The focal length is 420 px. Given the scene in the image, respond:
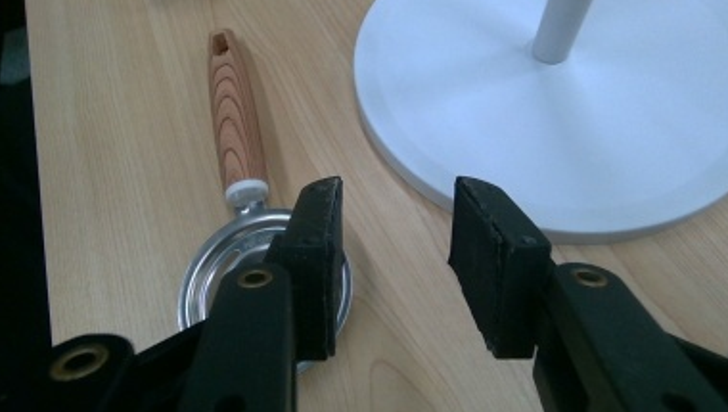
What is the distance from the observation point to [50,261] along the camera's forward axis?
202mm

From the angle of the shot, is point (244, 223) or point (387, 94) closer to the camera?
point (244, 223)

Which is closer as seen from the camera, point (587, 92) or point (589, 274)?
point (589, 274)

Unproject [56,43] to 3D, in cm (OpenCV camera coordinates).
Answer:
(-20.0, -10.6, 27.2)

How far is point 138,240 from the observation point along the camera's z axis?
0.202 meters

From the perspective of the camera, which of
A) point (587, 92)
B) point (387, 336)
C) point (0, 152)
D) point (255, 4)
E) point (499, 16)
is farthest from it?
point (0, 152)

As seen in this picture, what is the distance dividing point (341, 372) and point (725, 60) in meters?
0.228

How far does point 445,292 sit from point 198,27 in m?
0.224

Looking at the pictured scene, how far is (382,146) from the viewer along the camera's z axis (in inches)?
7.88

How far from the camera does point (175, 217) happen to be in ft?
0.673

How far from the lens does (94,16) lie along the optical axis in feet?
0.922

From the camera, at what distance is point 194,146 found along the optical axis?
0.732 ft

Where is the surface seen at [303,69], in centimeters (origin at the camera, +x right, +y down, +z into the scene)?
(-3.4, -7.8, 23.8)

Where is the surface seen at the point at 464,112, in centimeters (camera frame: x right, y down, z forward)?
(4.9, -4.6, 20.1)

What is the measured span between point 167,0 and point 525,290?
0.303m

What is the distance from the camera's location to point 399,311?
6.79 inches

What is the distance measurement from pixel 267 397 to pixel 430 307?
0.130 meters

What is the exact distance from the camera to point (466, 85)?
0.208 metres

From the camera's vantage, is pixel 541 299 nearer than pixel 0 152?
Yes

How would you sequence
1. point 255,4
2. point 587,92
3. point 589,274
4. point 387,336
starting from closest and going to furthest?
point 589,274 < point 387,336 < point 587,92 < point 255,4

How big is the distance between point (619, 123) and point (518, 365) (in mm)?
120

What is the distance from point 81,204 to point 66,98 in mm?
79

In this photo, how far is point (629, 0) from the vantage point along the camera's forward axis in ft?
0.714
